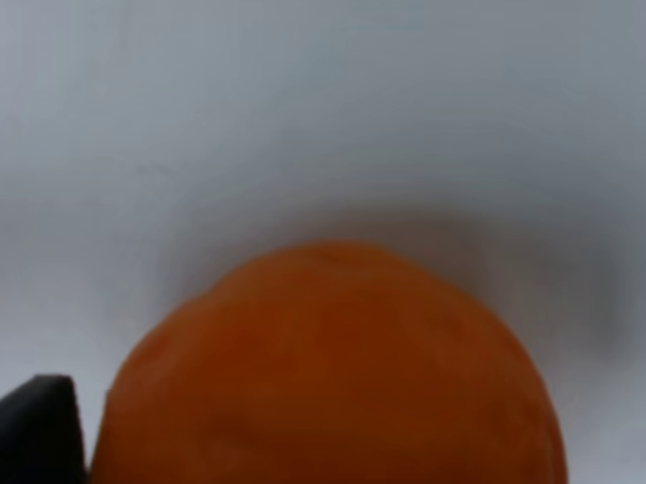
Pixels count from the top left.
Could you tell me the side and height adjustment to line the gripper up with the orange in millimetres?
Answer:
6 left, then 18 up
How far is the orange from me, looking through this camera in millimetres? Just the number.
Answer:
96
